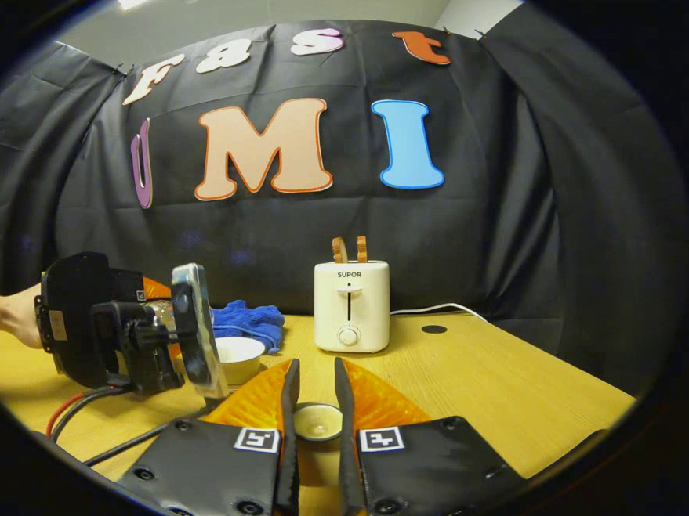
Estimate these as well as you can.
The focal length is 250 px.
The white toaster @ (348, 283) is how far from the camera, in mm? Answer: 384 millimetres
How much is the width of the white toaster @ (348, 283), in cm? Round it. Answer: 13 centimetres
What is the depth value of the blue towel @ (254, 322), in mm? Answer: 430 millimetres
